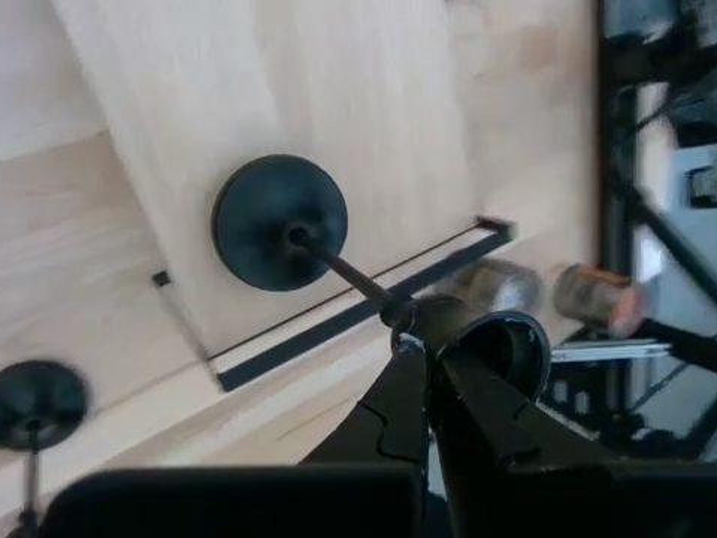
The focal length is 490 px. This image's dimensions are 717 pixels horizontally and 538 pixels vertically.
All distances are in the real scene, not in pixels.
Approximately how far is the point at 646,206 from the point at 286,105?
55.2cm

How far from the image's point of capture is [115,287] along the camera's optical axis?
1.194ft

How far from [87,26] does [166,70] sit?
0.105ft

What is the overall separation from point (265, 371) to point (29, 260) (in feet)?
0.683

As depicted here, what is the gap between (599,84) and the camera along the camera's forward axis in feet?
1.952

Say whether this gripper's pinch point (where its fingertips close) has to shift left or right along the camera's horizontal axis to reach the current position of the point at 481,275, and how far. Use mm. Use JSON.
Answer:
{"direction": "right", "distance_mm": 111}

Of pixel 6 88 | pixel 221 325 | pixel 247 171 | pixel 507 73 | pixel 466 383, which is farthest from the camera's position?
pixel 507 73

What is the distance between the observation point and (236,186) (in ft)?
0.766

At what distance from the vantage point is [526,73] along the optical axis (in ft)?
1.729

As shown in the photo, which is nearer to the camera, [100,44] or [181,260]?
[100,44]

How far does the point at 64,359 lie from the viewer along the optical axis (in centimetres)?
35.8

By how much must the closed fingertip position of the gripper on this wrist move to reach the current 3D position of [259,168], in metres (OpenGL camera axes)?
(-0.062, 0.069, -0.127)

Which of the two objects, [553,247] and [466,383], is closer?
[466,383]

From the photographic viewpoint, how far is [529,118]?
0.546 meters

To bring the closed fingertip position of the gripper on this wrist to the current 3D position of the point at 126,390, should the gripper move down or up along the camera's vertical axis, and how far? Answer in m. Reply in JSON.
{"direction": "down", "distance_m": 0.076}

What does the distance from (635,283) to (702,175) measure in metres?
0.225

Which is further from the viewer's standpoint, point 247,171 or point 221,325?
point 221,325

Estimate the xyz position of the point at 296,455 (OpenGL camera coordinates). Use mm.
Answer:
(-63, -190, -494)

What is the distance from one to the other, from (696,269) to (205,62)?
24.46 inches

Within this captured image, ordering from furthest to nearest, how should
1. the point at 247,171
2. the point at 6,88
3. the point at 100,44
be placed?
the point at 6,88
the point at 247,171
the point at 100,44

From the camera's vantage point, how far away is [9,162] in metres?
0.312

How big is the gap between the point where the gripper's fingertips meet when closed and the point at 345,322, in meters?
0.150

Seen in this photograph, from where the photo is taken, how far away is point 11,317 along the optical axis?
33.4cm

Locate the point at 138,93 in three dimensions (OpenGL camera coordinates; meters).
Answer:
(-0.094, 0.075, -0.210)

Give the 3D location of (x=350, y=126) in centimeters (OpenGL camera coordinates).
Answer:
(-0.4, 7.8, -26.7)

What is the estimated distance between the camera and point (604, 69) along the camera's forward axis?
1.916ft

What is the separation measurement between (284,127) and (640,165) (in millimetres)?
578
